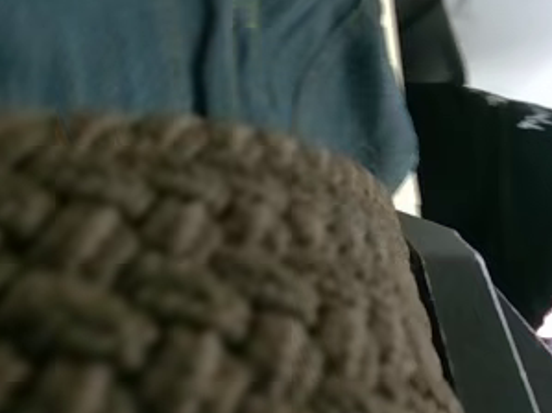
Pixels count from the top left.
Q1. Between the spot at (438, 371) and the spot at (84, 37), what's closest to the camera?
A1. That would be the spot at (438, 371).

Q2. How far does the camera sit from the spot at (95, 0), in centimeters?
A2. That's 21.8 cm.

Q3. Is the spot at (434, 336) more distant from the camera than 2.9 cm?
A3. Yes

Q4. What's the z-distance of the spot at (318, 277) from the camera, in centimeters?
A4. Around 5.3 cm.

Q5. How far away from the viewer does the spot at (54, 187) sit, in centimeters?
A5. 4.8 cm from the camera.

Q6. Give the depth of the spot at (357, 224) relative to the camera. (in centimeters)
A6. Around 6.1 cm.

